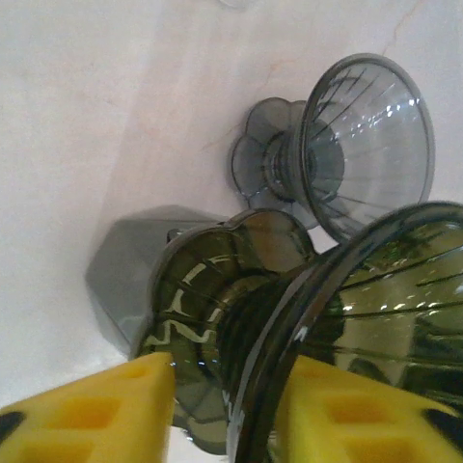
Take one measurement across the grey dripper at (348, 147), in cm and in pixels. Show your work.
Real size ≈ 12.1 cm
Opposite edges: (245, 199), (426, 108)
Size in the image = √((426 − 245)² + (199 − 108)²) = 203 px
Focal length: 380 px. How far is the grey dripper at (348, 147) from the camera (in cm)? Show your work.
Distance = focal length × real size ÷ size in the image = 380 × 12.1 ÷ 203 = 22.7 cm
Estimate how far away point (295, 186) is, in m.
0.205
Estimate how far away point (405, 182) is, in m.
0.235
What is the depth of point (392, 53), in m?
0.325
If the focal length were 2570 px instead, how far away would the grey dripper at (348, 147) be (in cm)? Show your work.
Distance = focal length × real size ÷ size in the image = 2570 × 12.1 ÷ 203 = 153.2 cm
